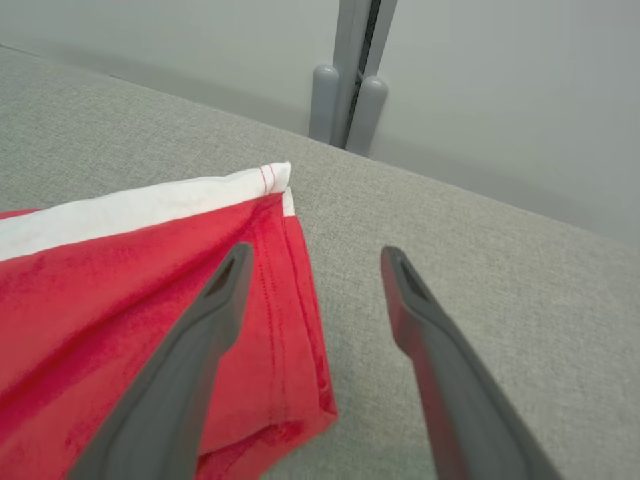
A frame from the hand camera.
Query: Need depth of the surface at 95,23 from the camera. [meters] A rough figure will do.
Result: 0.51 meters
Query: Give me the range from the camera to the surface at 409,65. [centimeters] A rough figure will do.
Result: 42 centimeters
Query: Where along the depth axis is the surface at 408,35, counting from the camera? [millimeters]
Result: 391 millimeters
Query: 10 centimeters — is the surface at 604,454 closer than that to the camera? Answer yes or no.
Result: no
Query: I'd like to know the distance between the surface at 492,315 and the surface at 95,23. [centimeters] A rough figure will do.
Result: 69 centimeters
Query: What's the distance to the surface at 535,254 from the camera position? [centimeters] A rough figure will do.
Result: 21 centimeters
